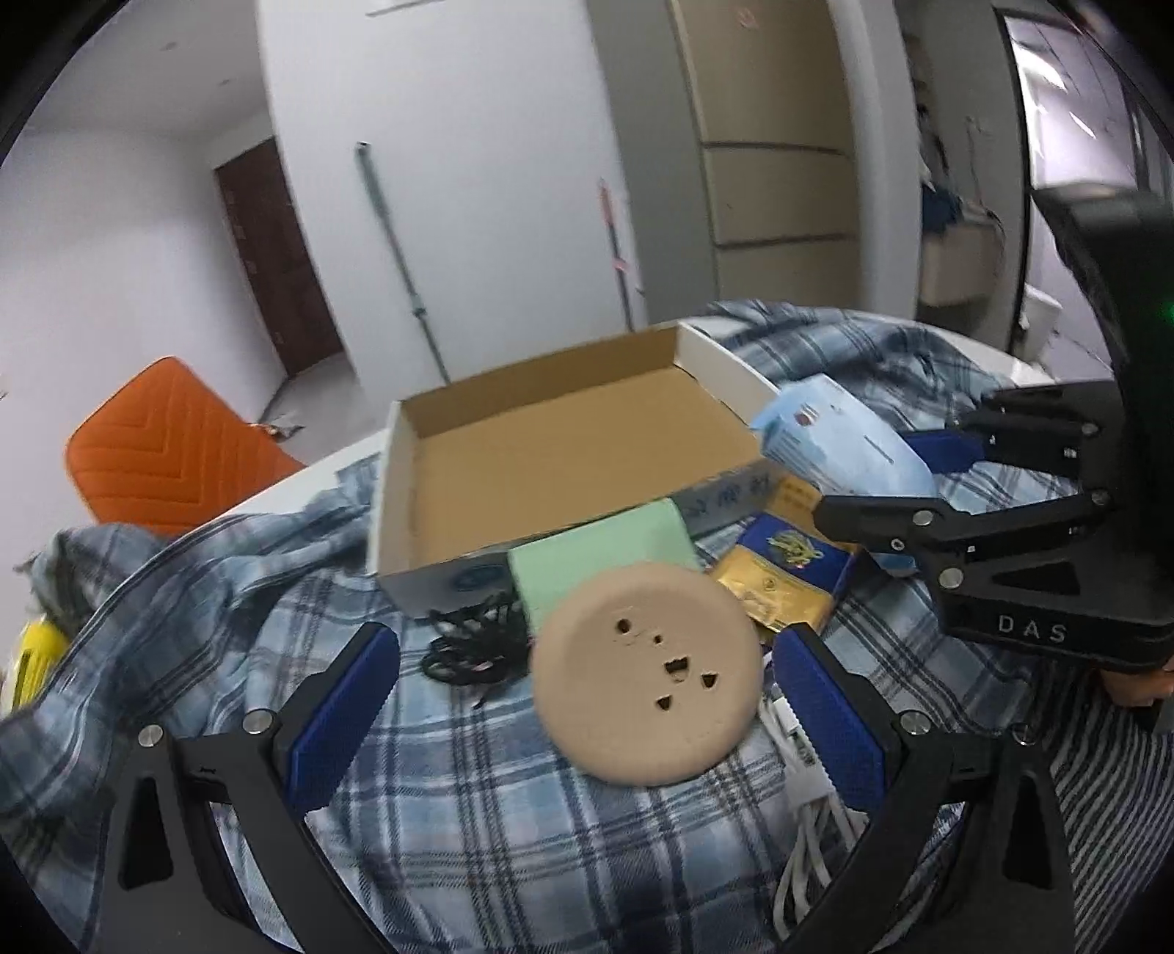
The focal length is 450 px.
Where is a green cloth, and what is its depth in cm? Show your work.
Pixel: (548, 568)
Edge pixels: (519, 593), (686, 530)
Size in pixels = √((686 − 519)² + (593 − 530)²) = 178 px
Actual size ≈ 7.1 cm
Distance from the camera = focal length × actual size / size in pixels = 450 × 7.1 / 178 = 17.9 cm
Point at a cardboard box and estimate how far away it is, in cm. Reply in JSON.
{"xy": [503, 459], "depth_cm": 31.2}
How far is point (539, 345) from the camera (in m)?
1.394
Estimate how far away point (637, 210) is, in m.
1.158
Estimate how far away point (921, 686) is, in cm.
14.0
